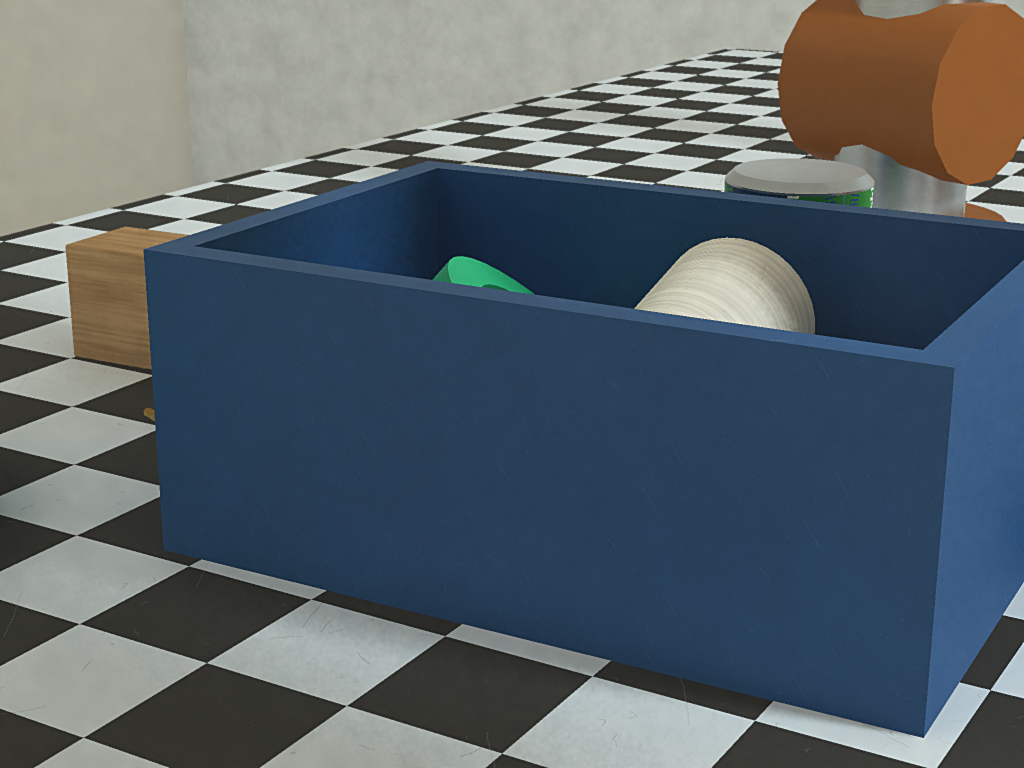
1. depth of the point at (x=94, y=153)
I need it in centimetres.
397.9 cm, roughly.
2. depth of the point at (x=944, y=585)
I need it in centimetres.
52.5 cm, roughly.
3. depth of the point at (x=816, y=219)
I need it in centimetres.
70.1 cm, roughly.
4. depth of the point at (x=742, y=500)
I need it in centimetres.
54.0 cm, roughly.
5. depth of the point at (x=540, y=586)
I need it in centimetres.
58.7 cm, roughly.
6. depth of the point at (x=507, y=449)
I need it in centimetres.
57.8 cm, roughly.
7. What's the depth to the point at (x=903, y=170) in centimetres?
103.3 cm from the camera.
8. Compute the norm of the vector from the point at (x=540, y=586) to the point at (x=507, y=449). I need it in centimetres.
About 4.9 cm apart.
